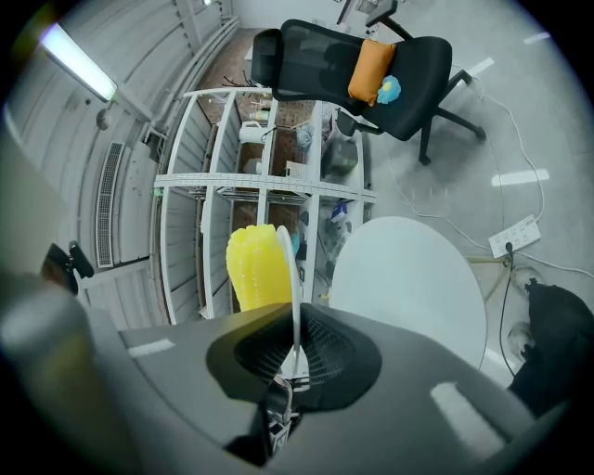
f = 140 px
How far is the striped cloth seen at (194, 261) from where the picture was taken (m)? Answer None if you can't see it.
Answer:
None
